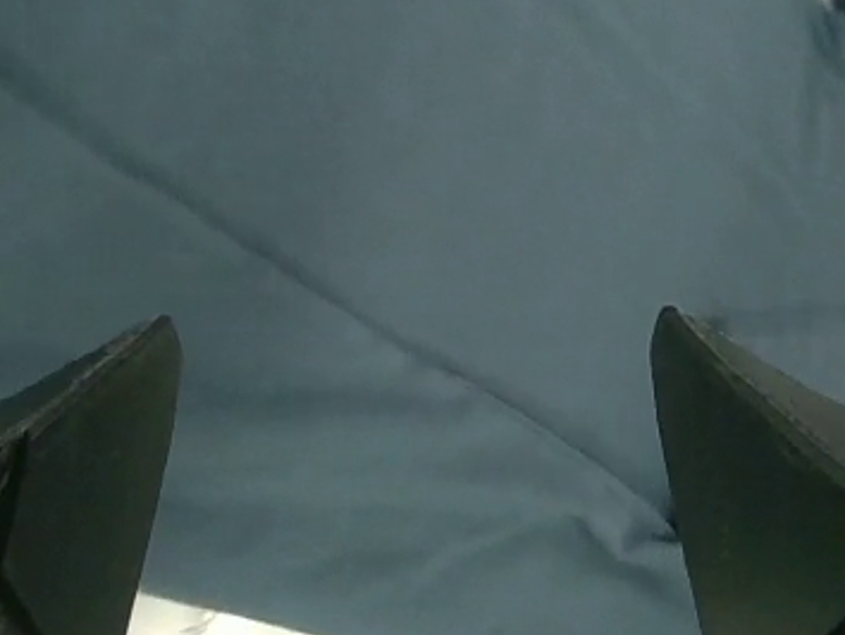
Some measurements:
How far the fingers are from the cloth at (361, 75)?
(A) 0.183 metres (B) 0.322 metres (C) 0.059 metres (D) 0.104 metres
(A)

